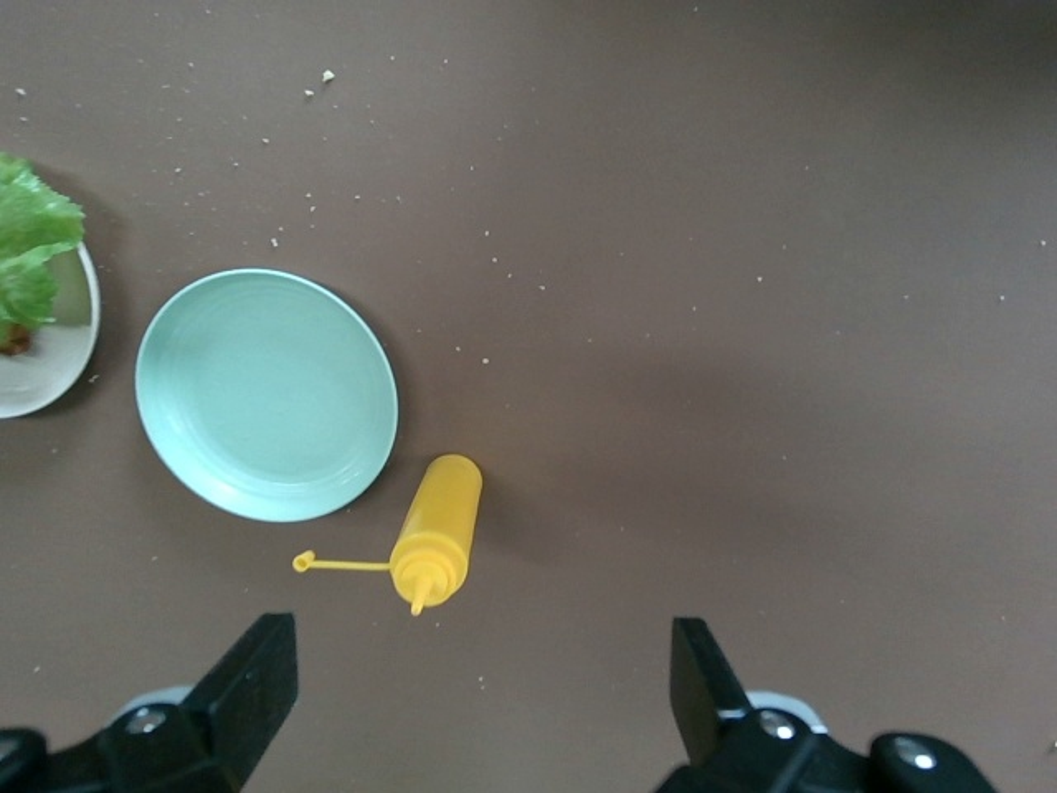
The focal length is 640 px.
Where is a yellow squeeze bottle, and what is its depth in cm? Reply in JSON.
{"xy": [426, 565], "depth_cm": 37.5}
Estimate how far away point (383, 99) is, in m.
0.445
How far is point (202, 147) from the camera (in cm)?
45.4
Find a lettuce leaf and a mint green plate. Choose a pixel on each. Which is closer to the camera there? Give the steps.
Lettuce leaf: pixel (42, 223), depth ≈ 42.7 cm
Mint green plate: pixel (266, 389), depth ≈ 49.9 cm
Depths: 42.7 < 49.9
Answer: lettuce leaf
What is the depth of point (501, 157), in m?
0.456
